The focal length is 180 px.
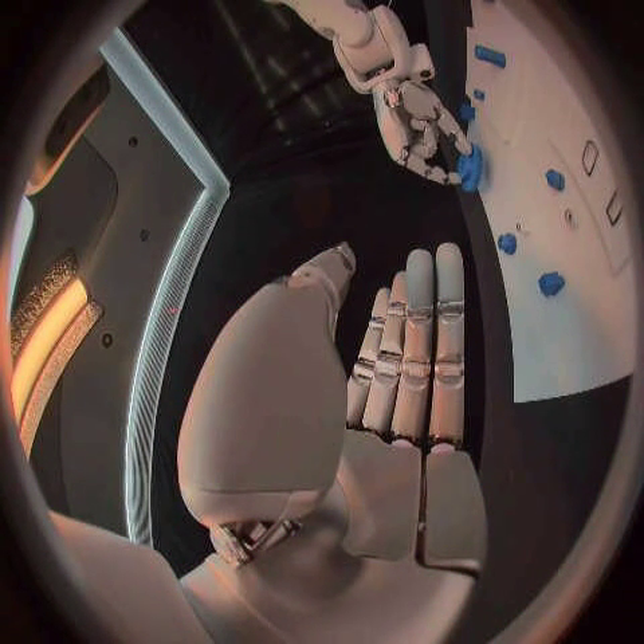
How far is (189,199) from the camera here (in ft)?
3.303

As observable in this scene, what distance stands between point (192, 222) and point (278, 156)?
0.759m

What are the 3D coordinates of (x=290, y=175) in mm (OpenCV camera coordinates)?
(-226, -779, 1035)

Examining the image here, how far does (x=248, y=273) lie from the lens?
0.848m

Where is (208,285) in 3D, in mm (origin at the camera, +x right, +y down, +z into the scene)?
(-692, -180, 943)

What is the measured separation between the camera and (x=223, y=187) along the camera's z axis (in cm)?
120.7

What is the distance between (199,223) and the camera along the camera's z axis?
1.074 metres

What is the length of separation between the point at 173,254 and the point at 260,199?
67.2cm

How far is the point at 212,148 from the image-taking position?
1.081 meters

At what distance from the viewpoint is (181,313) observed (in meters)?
0.974

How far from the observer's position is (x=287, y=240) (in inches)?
32.58

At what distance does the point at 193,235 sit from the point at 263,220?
596mm

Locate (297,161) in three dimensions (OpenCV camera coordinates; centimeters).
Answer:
(-19.4, -90.6, 107.7)

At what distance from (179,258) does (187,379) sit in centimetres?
67.3

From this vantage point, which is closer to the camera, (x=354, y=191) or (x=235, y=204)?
(x=354, y=191)

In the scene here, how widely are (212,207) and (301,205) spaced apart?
828 mm

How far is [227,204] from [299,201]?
0.757m

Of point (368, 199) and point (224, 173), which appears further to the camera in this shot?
point (224, 173)

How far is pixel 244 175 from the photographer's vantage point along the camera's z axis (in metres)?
1.268

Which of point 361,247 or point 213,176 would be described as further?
point 213,176

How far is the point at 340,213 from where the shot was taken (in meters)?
0.773
